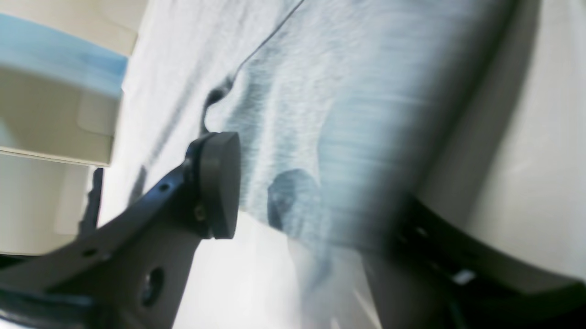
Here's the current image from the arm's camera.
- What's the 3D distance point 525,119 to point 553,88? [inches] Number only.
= 0.4
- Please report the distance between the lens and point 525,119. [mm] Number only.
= 73
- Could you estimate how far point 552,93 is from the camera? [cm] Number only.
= 6.9
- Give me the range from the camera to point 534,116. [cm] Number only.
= 7.1
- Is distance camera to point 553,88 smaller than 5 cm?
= No.
